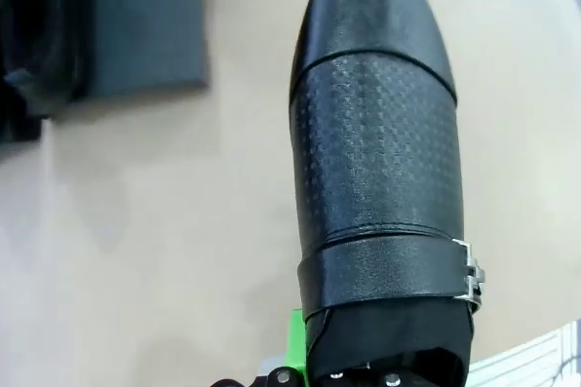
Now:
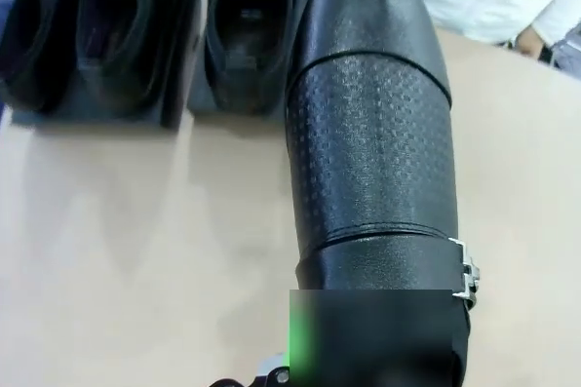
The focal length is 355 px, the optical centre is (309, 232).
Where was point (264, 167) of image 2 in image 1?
[112, 143]
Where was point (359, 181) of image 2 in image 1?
moved
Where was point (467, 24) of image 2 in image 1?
out of view
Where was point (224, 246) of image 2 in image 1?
[91, 228]
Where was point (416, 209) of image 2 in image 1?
moved
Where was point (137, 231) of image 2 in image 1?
[27, 234]
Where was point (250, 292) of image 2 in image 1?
[120, 266]
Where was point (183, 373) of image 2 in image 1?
[87, 354]
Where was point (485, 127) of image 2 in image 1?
hidden
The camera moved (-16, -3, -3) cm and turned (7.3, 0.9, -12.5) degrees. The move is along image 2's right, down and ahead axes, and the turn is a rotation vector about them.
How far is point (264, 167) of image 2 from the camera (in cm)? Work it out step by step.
In image 1: (112, 143)
Lens distortion: too large to triangulate
Depth by eye ~ 39.9 cm
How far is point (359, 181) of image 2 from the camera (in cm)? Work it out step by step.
In image 1: it moved, so can't triangulate
Depth by eye ~ 11.4 cm
